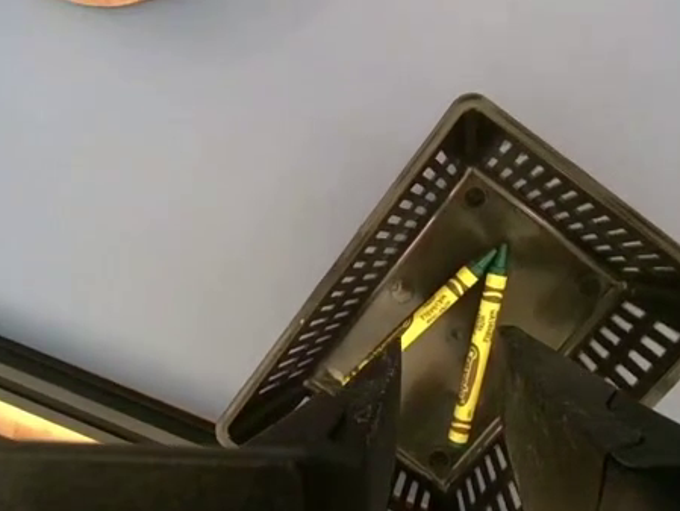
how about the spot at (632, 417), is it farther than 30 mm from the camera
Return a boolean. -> True
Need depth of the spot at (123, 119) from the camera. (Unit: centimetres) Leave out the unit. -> 24.9
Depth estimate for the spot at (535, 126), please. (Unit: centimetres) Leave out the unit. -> 20.6
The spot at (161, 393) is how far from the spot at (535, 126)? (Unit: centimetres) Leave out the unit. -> 22.5
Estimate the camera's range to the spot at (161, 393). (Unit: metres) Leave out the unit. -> 0.263
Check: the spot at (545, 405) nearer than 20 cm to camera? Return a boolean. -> True
